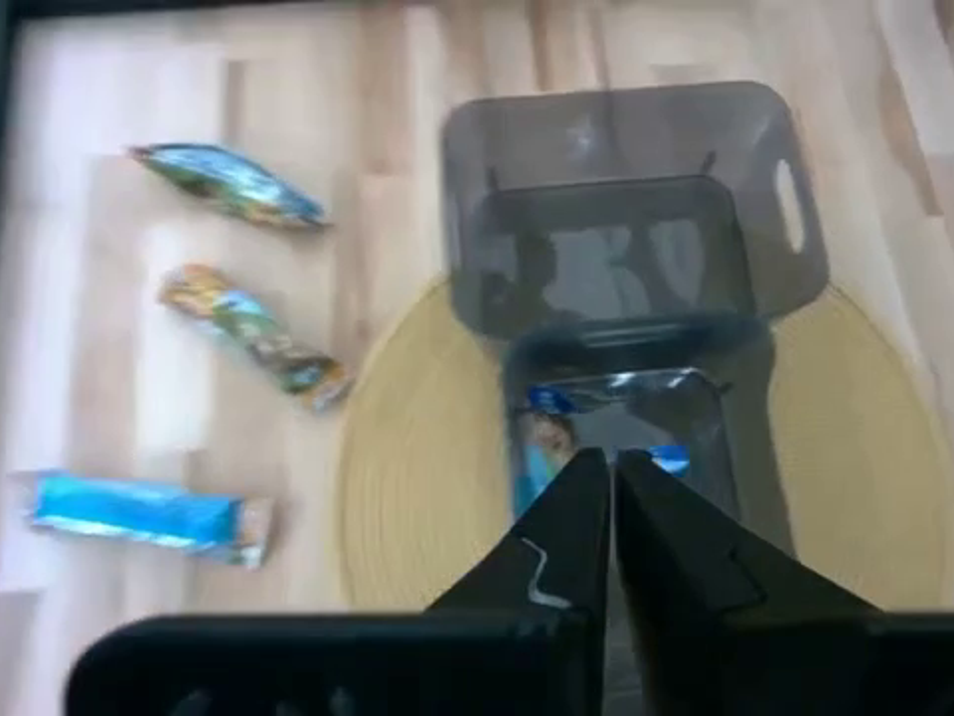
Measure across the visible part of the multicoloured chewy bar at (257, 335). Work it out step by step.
Real size ≈ 13.1 cm
Edges: (171, 272), (338, 394)
Size in pixels = √((338 − 171)² + (394 − 272)²) = 207 px
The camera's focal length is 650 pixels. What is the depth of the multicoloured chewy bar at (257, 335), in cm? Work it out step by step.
Depth = focal length × real size ÷ size in pixels = 650 × 13.1 ÷ 207 = 41.1 cm
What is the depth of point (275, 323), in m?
0.381
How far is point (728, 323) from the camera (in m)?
0.338
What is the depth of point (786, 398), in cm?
39.8
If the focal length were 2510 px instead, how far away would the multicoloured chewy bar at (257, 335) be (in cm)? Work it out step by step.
Depth = focal length × real size ÷ size in pixels = 2510 × 13.1 ÷ 207 = 158.8 cm
